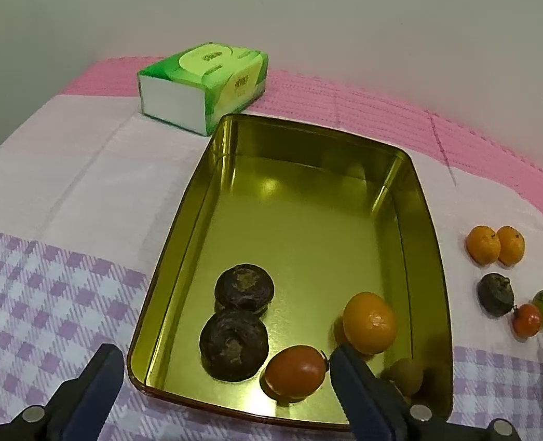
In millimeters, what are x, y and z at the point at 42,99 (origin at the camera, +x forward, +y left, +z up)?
(556, 501, 300)

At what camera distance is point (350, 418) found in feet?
0.275

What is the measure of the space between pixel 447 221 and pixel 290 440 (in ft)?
0.856

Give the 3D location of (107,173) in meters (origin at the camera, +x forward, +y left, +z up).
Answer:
(0.276, 0.155, 0.049)

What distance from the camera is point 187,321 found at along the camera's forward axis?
194 mm

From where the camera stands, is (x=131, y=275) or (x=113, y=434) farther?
(x=131, y=275)

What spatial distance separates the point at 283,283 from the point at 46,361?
0.576 ft

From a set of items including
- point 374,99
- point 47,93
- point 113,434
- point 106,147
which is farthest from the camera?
point 47,93

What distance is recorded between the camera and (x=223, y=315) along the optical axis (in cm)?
17.3

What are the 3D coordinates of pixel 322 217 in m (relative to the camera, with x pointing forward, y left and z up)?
(0.273, -0.044, 0.003)

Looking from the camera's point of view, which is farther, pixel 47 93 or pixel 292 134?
pixel 47 93

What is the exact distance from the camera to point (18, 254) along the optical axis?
20.5 cm

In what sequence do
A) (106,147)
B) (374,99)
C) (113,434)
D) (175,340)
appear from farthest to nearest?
1. (374,99)
2. (106,147)
3. (175,340)
4. (113,434)

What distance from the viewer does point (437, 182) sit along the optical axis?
1.130ft

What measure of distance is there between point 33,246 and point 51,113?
0.246 metres

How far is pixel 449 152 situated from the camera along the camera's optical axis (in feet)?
1.305

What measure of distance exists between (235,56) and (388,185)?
224mm

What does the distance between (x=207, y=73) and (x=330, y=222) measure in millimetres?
193

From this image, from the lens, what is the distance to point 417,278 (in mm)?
227

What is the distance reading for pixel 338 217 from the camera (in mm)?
276

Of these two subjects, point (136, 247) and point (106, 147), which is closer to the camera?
point (136, 247)

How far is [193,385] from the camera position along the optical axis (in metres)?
0.168

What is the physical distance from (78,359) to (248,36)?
48.1 cm
